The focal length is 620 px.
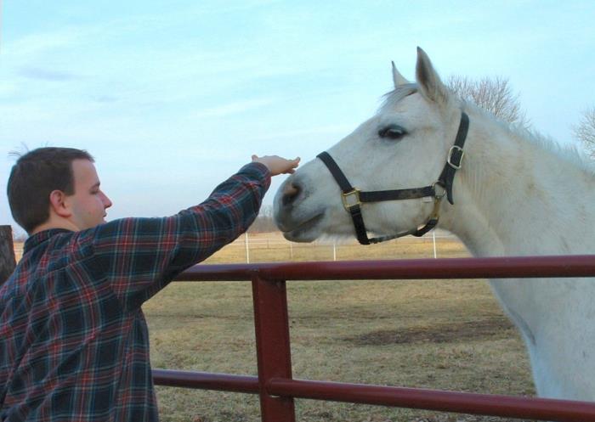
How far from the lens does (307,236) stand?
2.80m

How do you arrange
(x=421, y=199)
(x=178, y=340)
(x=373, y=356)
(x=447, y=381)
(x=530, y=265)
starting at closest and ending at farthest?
(x=530, y=265), (x=421, y=199), (x=447, y=381), (x=373, y=356), (x=178, y=340)

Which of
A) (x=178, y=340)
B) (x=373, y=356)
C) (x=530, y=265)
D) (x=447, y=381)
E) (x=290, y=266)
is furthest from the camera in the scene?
(x=178, y=340)

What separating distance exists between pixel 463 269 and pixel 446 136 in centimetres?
116

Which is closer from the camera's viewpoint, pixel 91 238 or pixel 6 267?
pixel 91 238

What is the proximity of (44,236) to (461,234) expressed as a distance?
1.77m

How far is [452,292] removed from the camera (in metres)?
12.8

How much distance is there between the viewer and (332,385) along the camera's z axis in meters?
1.95

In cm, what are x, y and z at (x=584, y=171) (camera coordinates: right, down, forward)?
(124, -17, 268)

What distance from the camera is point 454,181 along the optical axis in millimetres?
2701

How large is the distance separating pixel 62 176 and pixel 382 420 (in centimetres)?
393

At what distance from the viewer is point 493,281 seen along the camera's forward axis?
2.64 metres

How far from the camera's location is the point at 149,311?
12.6 metres

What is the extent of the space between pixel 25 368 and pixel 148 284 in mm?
385

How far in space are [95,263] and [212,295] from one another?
44.1 feet

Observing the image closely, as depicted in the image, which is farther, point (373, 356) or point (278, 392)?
point (373, 356)

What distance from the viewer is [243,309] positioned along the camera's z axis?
12.0m

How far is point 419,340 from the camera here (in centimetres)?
802

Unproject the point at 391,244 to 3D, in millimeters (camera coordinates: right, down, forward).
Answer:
(4878, 1722, 32250)

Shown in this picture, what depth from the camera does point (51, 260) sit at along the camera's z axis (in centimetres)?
167

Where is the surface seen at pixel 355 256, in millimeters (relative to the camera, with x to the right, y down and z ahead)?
(2341, 1811, 24969)

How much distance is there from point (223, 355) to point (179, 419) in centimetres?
233

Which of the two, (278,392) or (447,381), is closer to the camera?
(278,392)
